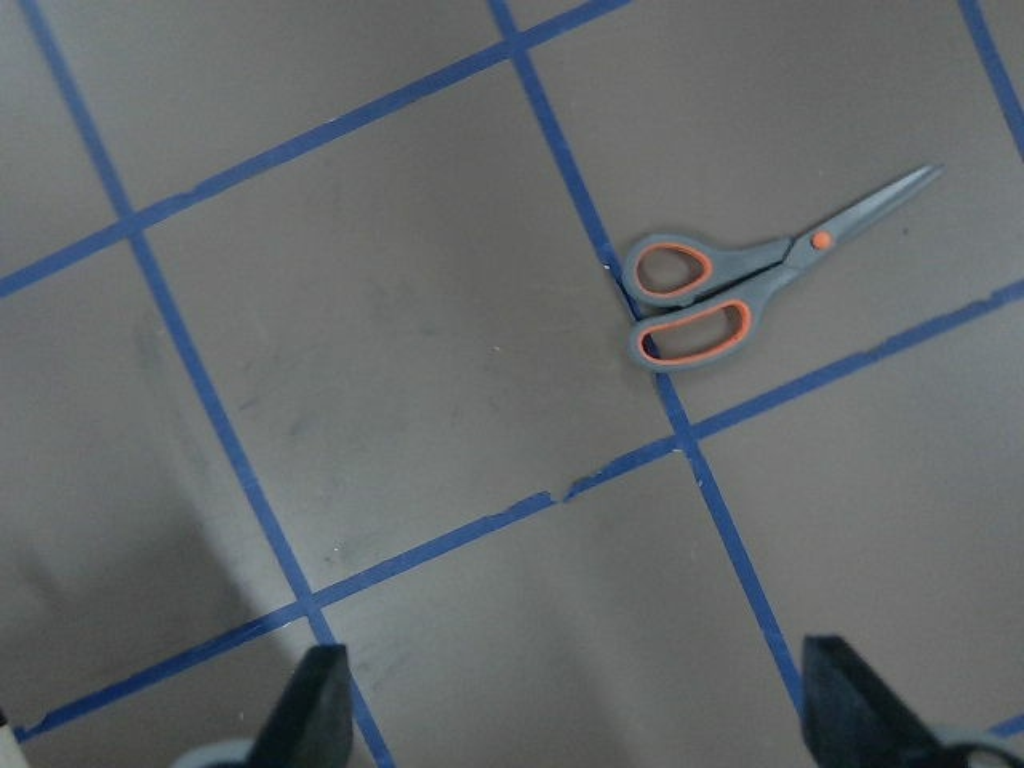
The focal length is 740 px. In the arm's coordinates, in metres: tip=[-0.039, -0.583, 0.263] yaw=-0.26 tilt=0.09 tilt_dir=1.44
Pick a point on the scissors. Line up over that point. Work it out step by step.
Scissors: pixel (733, 284)
Spot straight below the gripper: (546, 480)
Offset right in the picture ~ 0.107 m
Offset up in the picture ~ 0.110 m
Picture right, in the arm's axes = (cos(yaw), sin(yaw)) = (cos(-0.26), sin(-0.26)) = (0.966, -0.257)
Picture up, in the arm's axes = (-sin(yaw), cos(yaw)) = (0.257, 0.966)
Move = offset right * picture right + offset up * picture up = 0.107 * (0.966, -0.257) + 0.110 * (0.257, 0.966) = (0.132, 0.079) m
Target = tip + move = (-0.039, -0.583) + (0.132, 0.079) = (0.093, -0.504) m
Distance to move = sqrt(0.132**2 + 0.079**2) = 0.154 m
Already lined up (within 0.02 m)? 0.154 >= 0.02, so no
